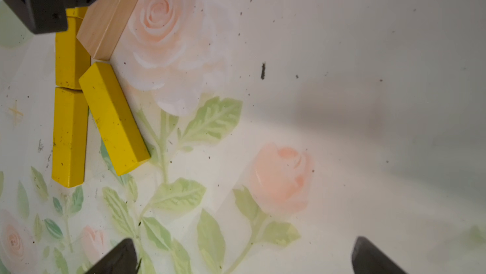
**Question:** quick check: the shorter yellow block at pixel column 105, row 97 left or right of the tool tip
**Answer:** left

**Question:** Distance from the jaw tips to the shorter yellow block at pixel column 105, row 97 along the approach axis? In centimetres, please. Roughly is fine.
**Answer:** 12 centimeters

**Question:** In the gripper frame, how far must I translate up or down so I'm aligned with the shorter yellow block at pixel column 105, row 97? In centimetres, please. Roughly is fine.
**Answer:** 2 centimeters up

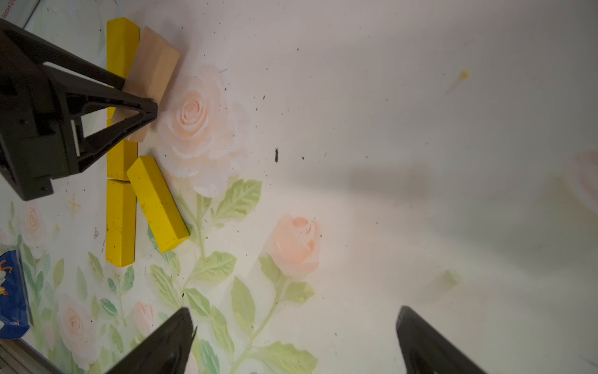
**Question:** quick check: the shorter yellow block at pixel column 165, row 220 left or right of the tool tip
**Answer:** left

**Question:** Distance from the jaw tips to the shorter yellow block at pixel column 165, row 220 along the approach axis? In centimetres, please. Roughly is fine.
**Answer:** 11 centimeters

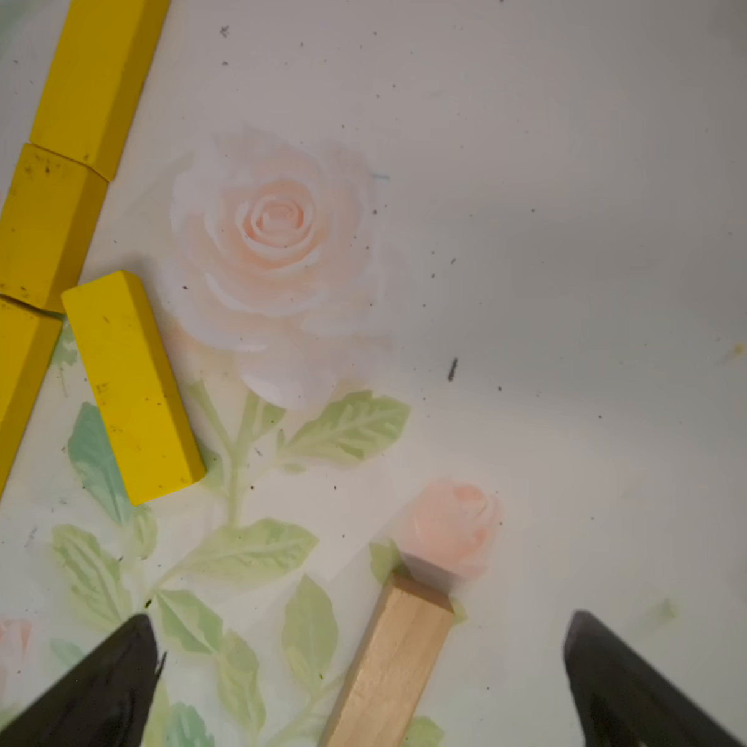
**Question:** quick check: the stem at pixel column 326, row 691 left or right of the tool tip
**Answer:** left

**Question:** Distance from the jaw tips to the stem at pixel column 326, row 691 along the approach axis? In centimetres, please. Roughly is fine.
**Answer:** 6 centimeters

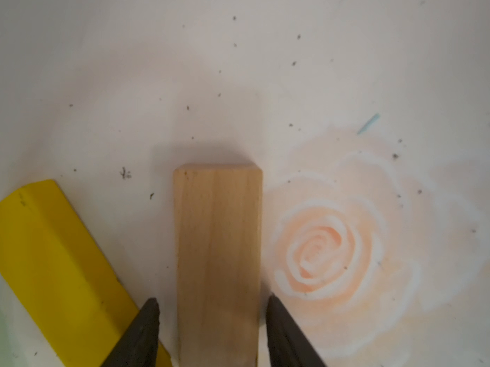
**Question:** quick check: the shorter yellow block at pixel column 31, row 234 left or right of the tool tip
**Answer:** left

